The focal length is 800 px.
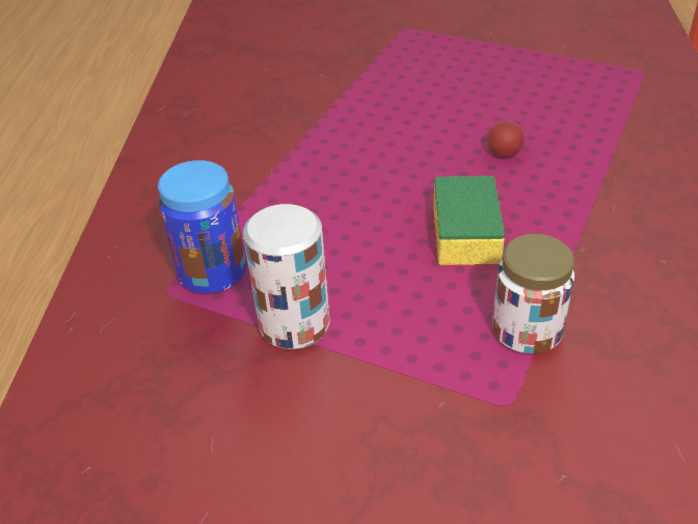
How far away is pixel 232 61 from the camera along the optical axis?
44.99 inches

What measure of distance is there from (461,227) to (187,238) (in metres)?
0.264

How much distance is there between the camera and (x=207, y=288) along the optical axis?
2.556 ft

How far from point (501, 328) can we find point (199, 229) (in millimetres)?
286

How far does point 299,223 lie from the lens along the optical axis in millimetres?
674

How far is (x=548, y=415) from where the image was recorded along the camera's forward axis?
665mm

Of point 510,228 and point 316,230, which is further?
point 510,228

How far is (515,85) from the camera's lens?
1063 mm

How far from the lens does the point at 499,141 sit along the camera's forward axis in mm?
914

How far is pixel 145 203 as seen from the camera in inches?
35.64

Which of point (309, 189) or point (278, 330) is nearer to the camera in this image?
point (278, 330)

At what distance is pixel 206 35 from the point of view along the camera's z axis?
120.6 cm

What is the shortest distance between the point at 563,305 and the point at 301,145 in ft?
1.394

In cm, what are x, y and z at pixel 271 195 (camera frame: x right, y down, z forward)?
(-8.7, -7.4, 90.5)

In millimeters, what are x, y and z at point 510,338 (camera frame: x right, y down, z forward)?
(143, 68, 705)

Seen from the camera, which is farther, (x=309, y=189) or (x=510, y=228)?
(x=309, y=189)

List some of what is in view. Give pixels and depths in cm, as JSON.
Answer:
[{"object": "can", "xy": [288, 274], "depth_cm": 66.5}, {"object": "jar", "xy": [202, 226], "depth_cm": 72.8}, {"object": "ball", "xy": [506, 138], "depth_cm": 91.1}]

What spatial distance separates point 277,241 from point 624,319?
335mm
